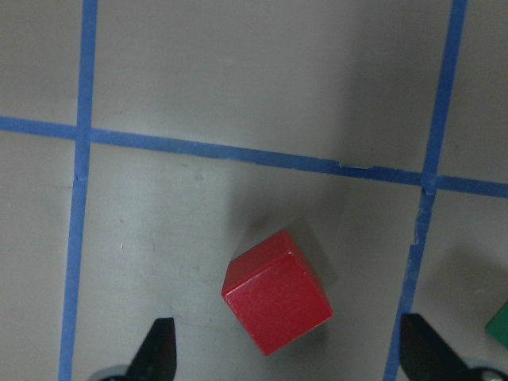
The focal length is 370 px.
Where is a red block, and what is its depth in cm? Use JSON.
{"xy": [272, 289], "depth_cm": 21.1}
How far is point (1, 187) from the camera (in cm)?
25.5
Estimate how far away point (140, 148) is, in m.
0.250
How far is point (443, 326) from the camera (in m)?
0.265
